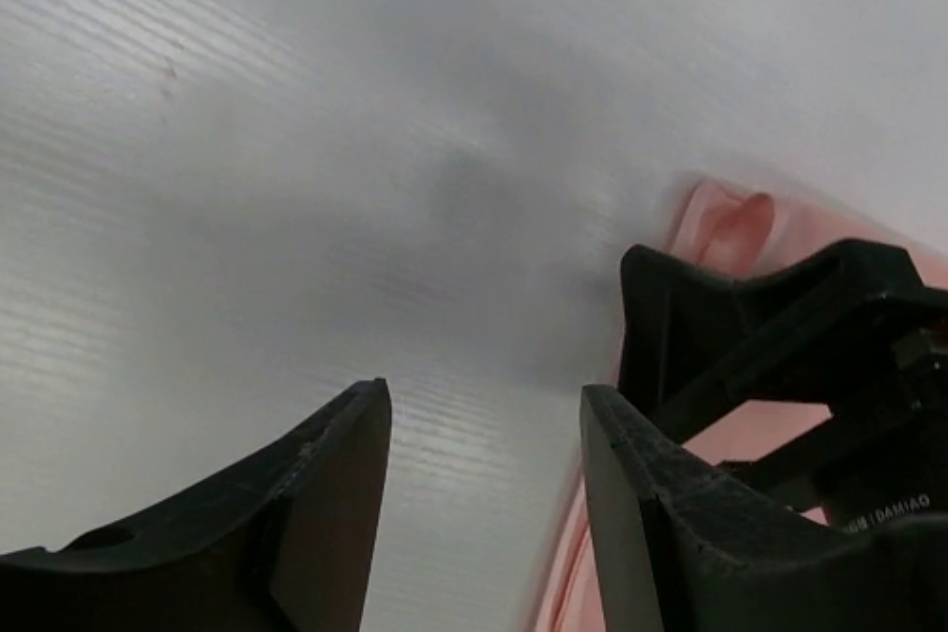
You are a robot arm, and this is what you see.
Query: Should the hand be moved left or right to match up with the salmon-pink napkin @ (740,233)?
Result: To grasp the salmon-pink napkin, the jaws have to slide right.
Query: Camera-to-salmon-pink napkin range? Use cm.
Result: The depth of the salmon-pink napkin is 33.1 centimetres.
